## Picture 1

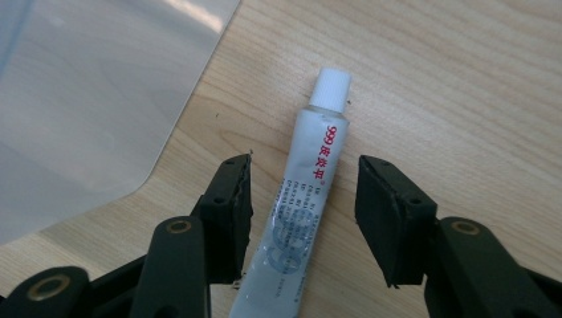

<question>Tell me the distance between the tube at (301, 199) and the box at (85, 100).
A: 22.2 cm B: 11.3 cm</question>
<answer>B</answer>
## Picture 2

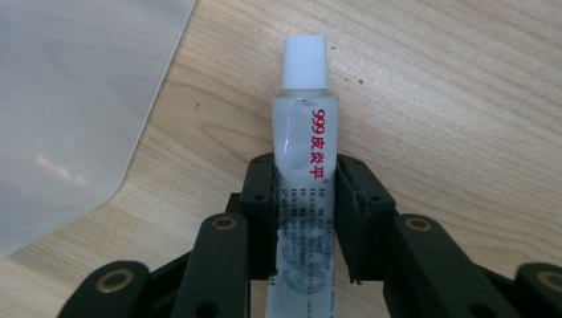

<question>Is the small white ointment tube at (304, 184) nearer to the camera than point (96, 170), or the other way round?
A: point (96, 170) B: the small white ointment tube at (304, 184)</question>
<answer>B</answer>
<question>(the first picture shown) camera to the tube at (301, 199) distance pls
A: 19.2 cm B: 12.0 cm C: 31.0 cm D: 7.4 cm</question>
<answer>B</answer>
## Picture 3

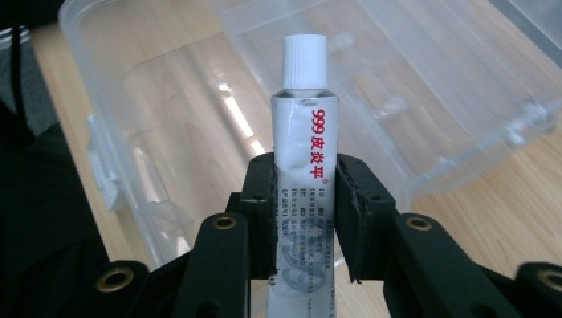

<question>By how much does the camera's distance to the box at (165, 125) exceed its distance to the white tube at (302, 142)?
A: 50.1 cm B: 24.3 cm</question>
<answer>B</answer>
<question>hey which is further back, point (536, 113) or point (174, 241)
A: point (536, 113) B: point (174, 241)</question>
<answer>A</answer>
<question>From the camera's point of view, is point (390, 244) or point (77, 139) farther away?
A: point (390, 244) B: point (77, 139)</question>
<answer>B</answer>
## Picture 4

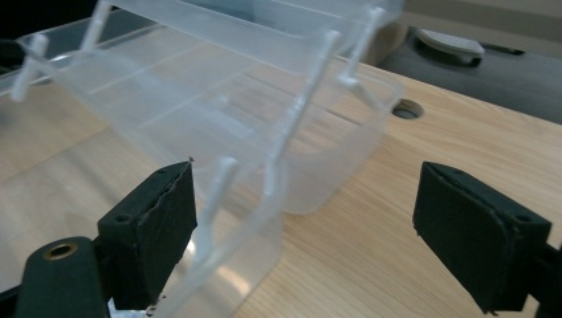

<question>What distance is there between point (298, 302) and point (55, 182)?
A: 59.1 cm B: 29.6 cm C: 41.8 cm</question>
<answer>B</answer>
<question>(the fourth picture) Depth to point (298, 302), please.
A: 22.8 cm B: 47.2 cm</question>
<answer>A</answer>
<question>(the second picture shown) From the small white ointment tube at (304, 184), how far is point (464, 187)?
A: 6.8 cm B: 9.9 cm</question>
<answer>A</answer>
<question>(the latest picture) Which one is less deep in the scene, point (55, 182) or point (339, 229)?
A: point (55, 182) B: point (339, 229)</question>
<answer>B</answer>
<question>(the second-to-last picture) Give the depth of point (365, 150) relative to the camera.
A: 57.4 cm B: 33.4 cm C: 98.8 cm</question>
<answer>B</answer>
